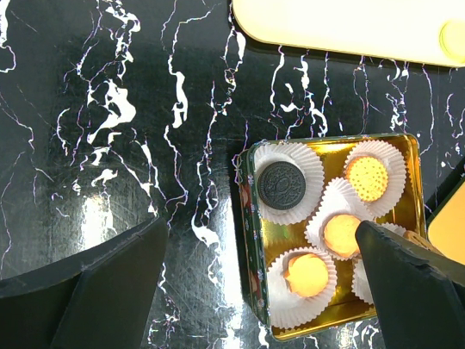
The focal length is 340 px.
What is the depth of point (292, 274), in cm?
31.6
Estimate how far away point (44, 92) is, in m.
0.278
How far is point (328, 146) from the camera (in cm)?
31.9
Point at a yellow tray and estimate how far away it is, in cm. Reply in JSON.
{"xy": [399, 17], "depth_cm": 38.2}
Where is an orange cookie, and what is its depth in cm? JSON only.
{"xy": [366, 175], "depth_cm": 34.7}
